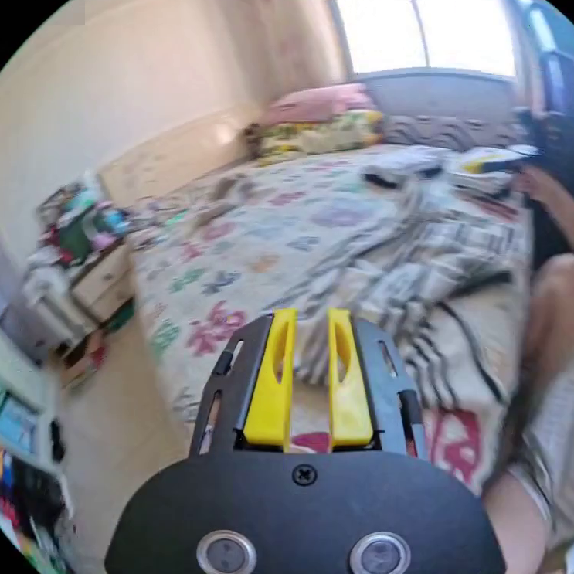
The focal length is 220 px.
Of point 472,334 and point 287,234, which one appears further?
point 287,234

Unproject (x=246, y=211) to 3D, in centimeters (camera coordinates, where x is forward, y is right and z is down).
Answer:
(79.3, -15.5, -28.4)

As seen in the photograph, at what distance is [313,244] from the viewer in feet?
1.592

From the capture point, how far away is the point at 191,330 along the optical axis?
406 millimetres

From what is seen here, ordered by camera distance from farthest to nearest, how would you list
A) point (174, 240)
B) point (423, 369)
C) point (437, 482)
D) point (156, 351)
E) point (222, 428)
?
point (174, 240) > point (156, 351) > point (423, 369) > point (222, 428) > point (437, 482)

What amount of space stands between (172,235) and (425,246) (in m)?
1.005

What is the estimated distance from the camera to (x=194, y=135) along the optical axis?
173.8 cm

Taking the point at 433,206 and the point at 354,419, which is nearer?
the point at 354,419

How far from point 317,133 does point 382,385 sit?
5.695 feet

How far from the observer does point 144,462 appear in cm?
66.1

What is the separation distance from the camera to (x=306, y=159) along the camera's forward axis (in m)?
1.296

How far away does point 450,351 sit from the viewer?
0.213 metres

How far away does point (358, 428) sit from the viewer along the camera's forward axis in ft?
0.188

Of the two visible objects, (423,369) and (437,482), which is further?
(423,369)

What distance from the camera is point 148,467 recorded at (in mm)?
639

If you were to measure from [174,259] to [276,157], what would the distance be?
1166 millimetres

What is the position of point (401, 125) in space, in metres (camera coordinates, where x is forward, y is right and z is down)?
(1.122, 0.736, -1.131)

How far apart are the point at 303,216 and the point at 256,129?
1856 millimetres

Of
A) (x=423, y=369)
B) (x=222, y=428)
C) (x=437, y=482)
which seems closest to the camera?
(x=437, y=482)

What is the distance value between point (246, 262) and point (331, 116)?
4.843ft

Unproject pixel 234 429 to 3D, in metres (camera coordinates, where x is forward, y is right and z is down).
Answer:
(0.060, -0.018, 0.045)

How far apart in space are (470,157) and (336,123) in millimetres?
1064

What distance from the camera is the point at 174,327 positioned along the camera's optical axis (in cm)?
43.2
